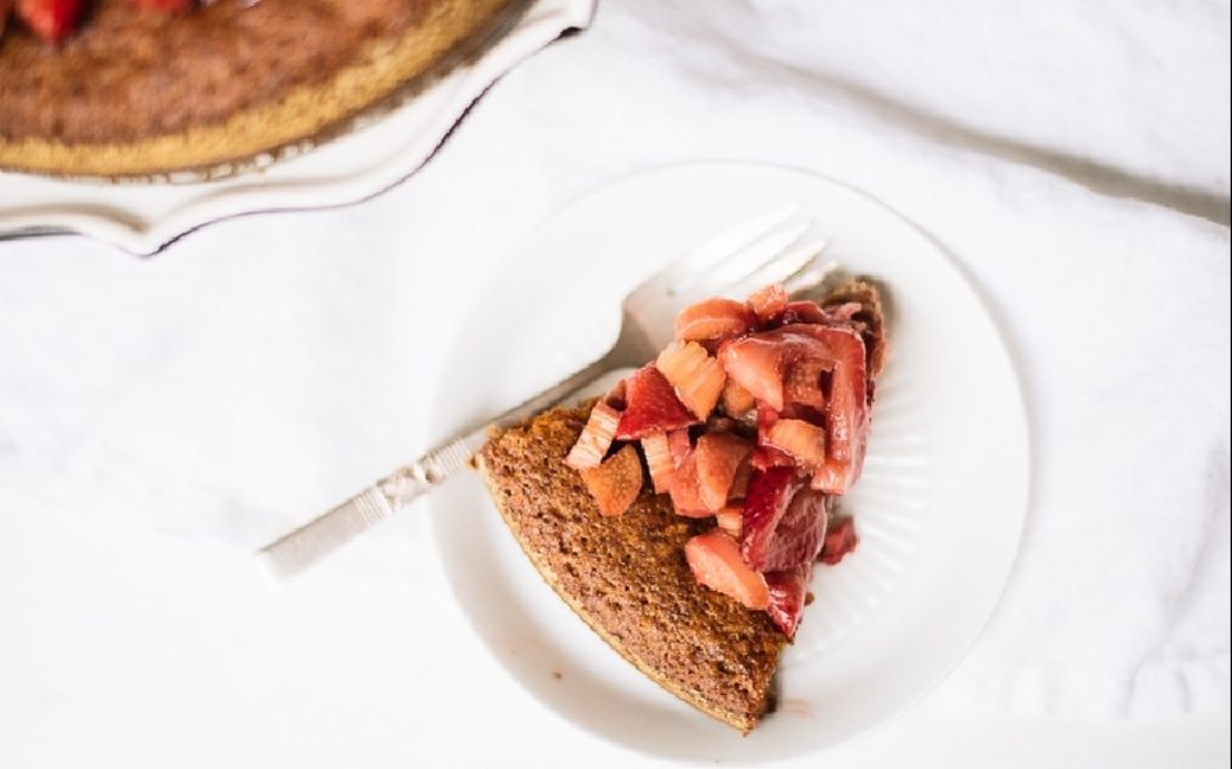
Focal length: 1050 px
Q: Work out how long the silver fork is.
A: Approximately 18 centimetres.
Q: Length of the straight line joining the ornate fork handle located at 411,482 and the silver fork located at 634,347?
A: Approximately 7 centimetres.
Q: longest dimension the ornate fork handle located at 411,482
A: Approximately 11 centimetres.
